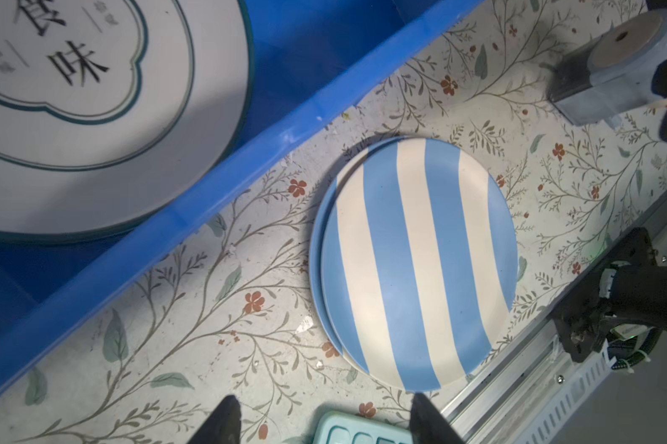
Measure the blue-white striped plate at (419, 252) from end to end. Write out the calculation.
Real size ≈ 20.0 cm
Opposite edges: (400, 386), (437, 141)
Size in pixels = √((437 − 400)² + (386 − 141)²) = 248 px
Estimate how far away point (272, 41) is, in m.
0.210
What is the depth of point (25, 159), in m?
0.145
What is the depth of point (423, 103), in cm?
26.4
